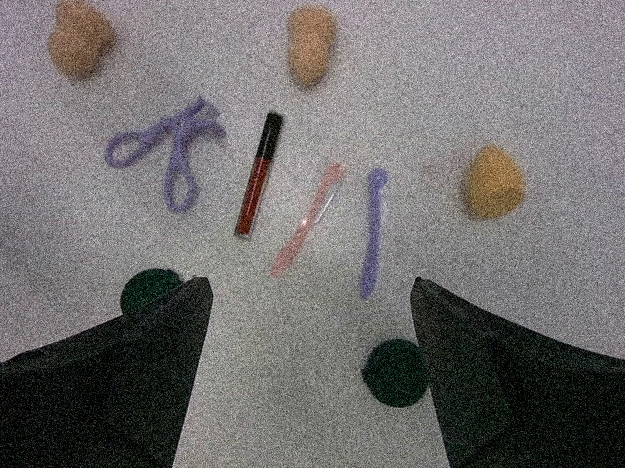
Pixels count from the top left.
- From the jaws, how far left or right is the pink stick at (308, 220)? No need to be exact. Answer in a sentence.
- The lateral offset of the pink stick at (308, 220) from the gripper fingertips is 2 mm to the left.
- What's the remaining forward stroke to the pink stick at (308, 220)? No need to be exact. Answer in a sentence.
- The gripper's remaining advance to be level with the pink stick at (308, 220) is 141 mm.
